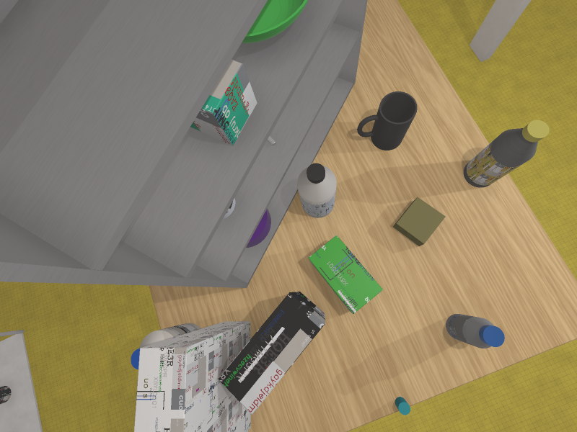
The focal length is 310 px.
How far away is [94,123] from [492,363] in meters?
0.70

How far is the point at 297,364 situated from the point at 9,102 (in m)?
0.57

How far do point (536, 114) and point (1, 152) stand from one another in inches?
74.83

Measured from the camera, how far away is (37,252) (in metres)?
0.19

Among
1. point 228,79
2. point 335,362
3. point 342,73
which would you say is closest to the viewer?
point 228,79

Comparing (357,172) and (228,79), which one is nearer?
(228,79)

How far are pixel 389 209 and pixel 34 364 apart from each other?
176.2 cm

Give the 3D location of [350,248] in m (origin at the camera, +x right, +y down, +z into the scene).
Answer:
(0.128, 0.066, 0.641)

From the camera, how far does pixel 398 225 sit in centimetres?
61.0

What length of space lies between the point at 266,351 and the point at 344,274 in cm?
20.1

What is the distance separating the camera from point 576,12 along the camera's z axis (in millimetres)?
1564

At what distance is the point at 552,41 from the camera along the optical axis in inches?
60.73

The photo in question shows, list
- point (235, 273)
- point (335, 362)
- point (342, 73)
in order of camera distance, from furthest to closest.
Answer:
point (342, 73), point (235, 273), point (335, 362)

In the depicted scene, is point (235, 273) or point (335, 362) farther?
point (235, 273)

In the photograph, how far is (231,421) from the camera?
477 mm

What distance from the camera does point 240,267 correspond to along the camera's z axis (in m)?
0.65

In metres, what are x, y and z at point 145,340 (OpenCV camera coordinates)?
(-0.235, 0.204, 0.514)

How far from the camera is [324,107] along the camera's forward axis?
709 mm

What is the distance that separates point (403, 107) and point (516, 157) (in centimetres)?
21.7

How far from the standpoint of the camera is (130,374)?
1402 millimetres

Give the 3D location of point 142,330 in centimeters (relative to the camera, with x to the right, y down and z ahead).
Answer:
(-67.3, 52.7, 144.2)

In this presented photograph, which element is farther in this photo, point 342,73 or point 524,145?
point 342,73

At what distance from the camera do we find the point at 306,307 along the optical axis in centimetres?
43.2
